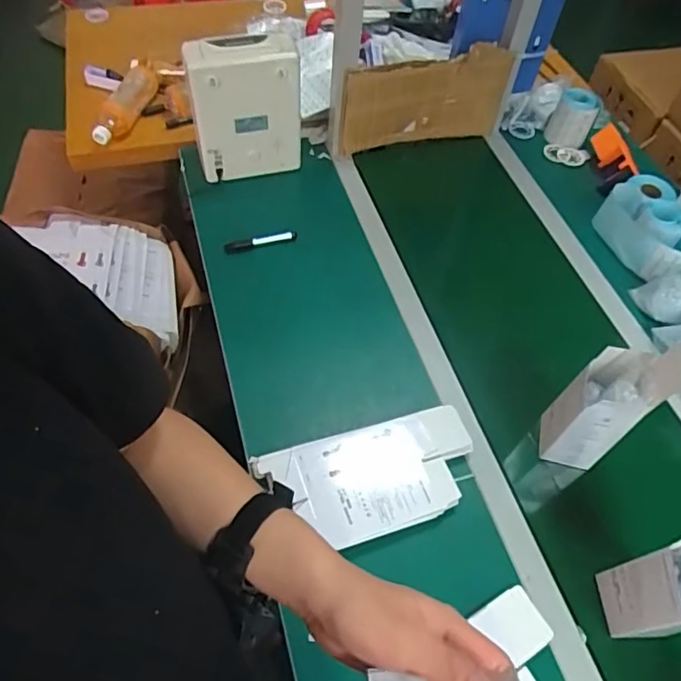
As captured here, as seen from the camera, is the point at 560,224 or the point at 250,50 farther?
the point at 560,224

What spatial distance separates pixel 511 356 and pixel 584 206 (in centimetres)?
34.5

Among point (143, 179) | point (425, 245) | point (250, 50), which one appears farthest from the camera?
point (143, 179)

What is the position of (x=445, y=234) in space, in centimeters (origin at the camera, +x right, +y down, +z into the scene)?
(22.3, -22.6, 117.0)

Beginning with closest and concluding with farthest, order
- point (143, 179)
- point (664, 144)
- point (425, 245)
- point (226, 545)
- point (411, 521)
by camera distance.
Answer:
1. point (226, 545)
2. point (411, 521)
3. point (425, 245)
4. point (143, 179)
5. point (664, 144)

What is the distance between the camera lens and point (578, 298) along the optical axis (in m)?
1.034

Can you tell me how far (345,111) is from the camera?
3.556 feet

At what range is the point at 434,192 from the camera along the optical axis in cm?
118.1

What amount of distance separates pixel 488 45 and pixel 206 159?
569 mm

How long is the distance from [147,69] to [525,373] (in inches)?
40.04

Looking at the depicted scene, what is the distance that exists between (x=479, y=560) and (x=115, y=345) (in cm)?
54.0

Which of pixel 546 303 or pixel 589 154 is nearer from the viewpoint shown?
pixel 546 303

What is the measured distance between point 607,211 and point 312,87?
64.0 centimetres

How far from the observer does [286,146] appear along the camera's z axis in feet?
3.481

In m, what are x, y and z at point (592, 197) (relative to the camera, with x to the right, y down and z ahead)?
(0.504, -0.285, 1.096)

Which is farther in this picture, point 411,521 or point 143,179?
point 143,179

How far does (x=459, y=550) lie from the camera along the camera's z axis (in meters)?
0.711

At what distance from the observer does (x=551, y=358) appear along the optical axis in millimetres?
1018

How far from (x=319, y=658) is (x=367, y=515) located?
0.556 ft

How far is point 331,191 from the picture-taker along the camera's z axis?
3.525ft

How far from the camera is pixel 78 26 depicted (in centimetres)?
145.5

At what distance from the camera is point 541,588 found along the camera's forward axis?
0.684 m

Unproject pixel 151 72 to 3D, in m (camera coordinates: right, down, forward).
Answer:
(-0.411, -0.584, 1.195)
